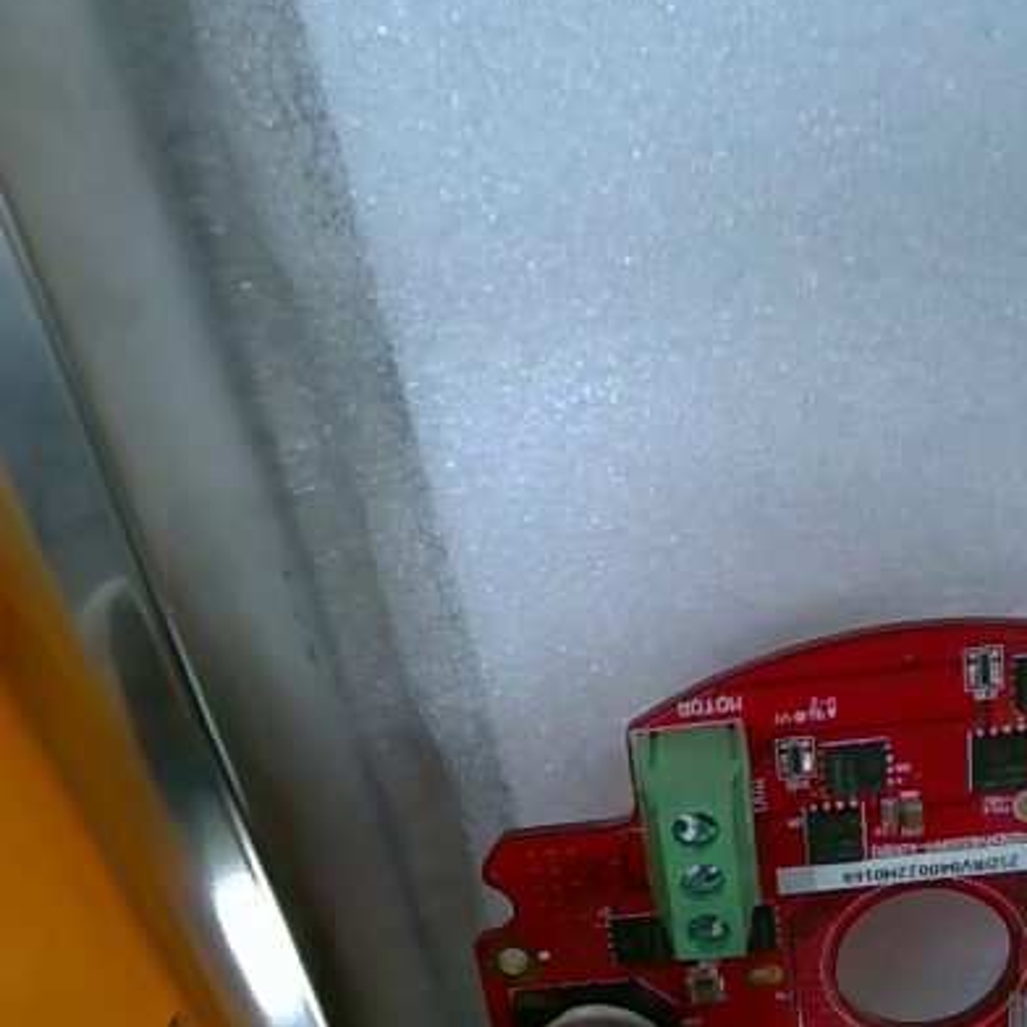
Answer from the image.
* **length of the green terminal block:** 1 in
